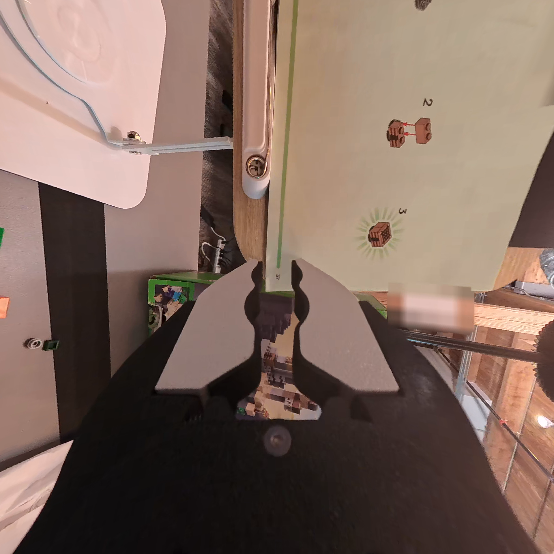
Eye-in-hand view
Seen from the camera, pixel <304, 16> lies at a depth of 10.9 centimeters.
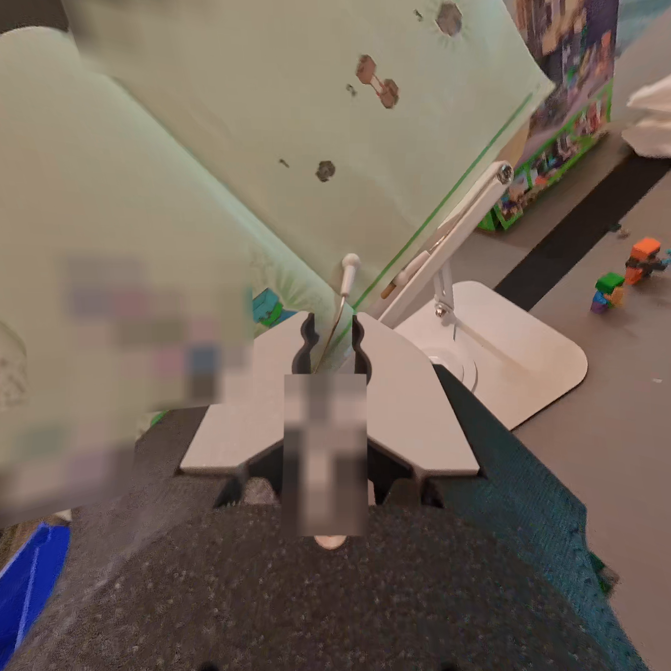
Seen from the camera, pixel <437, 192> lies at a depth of 16.9 centimeters.
